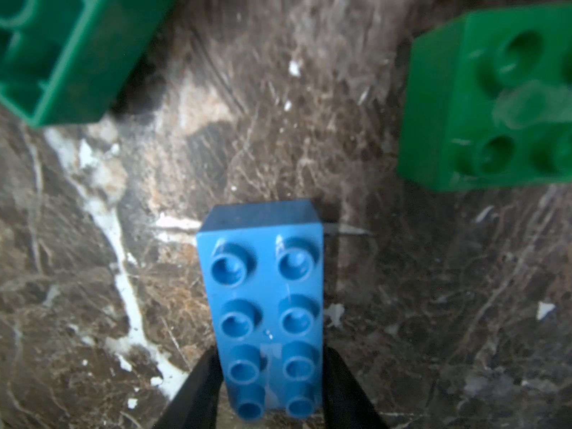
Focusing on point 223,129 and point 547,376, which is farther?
point 547,376

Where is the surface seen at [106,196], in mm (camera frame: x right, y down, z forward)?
(-57, -5, 71)

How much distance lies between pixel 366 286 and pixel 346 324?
17 mm

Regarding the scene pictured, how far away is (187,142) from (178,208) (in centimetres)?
2.0

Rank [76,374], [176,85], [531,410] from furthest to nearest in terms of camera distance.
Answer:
[531,410] → [76,374] → [176,85]

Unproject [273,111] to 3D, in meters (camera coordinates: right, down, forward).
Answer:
(-0.004, -0.027, 0.067)

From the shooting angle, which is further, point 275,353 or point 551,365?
point 551,365

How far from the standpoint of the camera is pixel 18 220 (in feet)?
0.235

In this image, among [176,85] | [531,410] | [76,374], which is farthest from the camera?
[531,410]

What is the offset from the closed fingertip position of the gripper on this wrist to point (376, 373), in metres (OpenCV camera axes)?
(0.046, 0.011, 0.012)

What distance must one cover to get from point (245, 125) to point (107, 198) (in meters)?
0.049

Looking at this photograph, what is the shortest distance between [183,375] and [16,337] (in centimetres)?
6.8

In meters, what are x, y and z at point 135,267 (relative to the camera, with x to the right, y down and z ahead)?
(-0.053, 0.018, 0.080)

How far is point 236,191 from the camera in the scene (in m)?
0.074

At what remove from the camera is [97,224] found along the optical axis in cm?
7.4

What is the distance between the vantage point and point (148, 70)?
0.201 ft

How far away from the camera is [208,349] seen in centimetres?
9.5

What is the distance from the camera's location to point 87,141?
0.066m

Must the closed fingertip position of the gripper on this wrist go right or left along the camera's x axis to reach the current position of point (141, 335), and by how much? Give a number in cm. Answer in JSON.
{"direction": "left", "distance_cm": 5.1}

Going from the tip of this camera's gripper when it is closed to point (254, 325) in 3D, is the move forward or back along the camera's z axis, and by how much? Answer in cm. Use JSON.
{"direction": "back", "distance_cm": 2.4}

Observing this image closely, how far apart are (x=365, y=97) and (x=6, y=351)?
16.2cm

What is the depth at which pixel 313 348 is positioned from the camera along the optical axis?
0.074 metres

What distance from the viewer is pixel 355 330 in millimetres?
97

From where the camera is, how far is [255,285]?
64 mm

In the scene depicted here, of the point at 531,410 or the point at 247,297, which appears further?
the point at 531,410

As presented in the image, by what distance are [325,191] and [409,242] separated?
0.034 metres

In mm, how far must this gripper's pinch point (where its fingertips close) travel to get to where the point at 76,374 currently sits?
85
